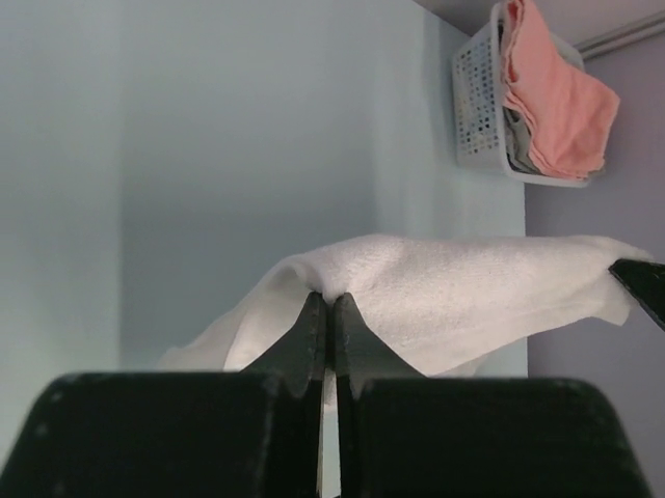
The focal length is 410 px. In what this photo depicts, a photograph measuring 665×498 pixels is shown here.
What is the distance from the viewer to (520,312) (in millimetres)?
247

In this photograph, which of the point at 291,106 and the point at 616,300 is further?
the point at 291,106

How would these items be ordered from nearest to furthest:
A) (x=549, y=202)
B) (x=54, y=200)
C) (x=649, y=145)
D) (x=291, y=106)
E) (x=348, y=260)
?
(x=348, y=260) < (x=54, y=200) < (x=291, y=106) < (x=649, y=145) < (x=549, y=202)

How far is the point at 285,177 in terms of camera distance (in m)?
0.462

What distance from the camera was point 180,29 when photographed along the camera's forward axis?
391 mm

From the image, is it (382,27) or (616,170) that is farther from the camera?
(616,170)

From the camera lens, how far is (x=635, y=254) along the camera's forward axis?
0.347m

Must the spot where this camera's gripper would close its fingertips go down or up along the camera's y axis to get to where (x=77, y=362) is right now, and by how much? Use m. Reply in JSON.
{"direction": "down", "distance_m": 0.073}

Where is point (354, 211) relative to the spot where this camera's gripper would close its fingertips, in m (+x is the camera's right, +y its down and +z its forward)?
(0.026, -0.071, 0.379)

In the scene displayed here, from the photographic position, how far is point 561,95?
0.713 meters

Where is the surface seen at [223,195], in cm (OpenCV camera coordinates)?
(-11.5, -5.8, 41.5)

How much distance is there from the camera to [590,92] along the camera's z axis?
0.726 m

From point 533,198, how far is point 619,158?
0.168 meters

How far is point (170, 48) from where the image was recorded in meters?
0.385

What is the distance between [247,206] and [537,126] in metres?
0.466

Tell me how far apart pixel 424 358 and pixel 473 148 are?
1.690 ft

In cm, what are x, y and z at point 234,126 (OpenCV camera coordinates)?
(-10.6, -13.2, 42.4)

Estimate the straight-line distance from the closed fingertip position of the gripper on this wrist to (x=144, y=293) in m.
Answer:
0.276

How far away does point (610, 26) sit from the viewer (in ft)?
2.314

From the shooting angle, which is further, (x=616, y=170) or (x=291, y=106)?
(x=616, y=170)

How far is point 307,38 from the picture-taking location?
1.596 ft

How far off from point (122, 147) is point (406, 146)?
15.15 inches

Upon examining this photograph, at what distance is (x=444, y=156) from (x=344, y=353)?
617mm

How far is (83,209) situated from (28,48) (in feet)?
0.424

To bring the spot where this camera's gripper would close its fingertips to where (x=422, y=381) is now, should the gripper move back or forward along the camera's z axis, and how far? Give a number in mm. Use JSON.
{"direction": "back", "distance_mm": 115}

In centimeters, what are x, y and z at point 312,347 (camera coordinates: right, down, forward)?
(-0.5, 2.2, 9.2)

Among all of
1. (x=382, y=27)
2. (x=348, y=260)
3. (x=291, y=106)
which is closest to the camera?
(x=348, y=260)
